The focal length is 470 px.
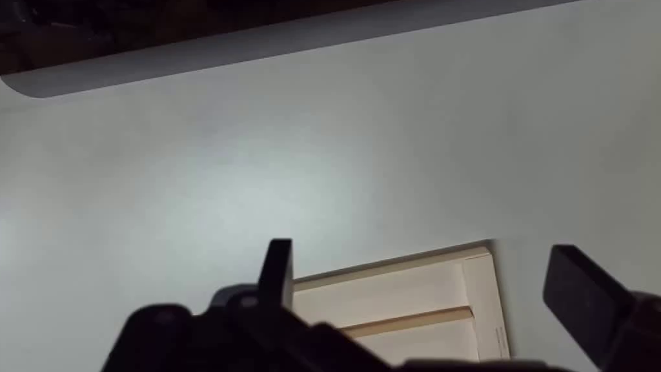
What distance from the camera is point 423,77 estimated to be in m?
0.55

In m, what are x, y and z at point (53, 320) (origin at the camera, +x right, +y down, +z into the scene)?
(-0.406, 0.196, 0.689)

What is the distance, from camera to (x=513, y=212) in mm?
589

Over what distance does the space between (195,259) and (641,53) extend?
23.26 inches

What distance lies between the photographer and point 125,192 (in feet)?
2.02

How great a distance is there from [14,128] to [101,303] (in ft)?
0.85

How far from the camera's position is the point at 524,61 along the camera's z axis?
0.53 meters

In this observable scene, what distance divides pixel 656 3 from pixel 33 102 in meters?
0.72

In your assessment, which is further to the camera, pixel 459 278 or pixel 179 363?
pixel 459 278

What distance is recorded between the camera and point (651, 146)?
0.55 meters

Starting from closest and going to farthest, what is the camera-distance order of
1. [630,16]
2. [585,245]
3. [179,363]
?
[179,363] → [630,16] → [585,245]

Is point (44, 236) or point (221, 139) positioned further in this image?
point (44, 236)

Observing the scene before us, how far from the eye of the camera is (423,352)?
0.66 metres

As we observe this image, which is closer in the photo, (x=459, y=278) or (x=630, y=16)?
(x=630, y=16)

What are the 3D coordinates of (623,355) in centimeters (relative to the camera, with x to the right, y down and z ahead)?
(5.6, 3.2, 8.9)

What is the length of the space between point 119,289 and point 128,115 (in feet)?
0.82

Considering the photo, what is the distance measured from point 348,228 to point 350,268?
59 millimetres

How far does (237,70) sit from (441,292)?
1.272 feet

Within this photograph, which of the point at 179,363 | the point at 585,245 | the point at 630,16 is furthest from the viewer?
the point at 585,245

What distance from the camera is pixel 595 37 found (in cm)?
52.1

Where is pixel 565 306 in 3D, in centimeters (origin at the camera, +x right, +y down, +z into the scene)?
(7.3, 3.8, 14.6)

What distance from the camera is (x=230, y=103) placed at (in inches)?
22.48

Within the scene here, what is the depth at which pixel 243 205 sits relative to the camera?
0.61 m
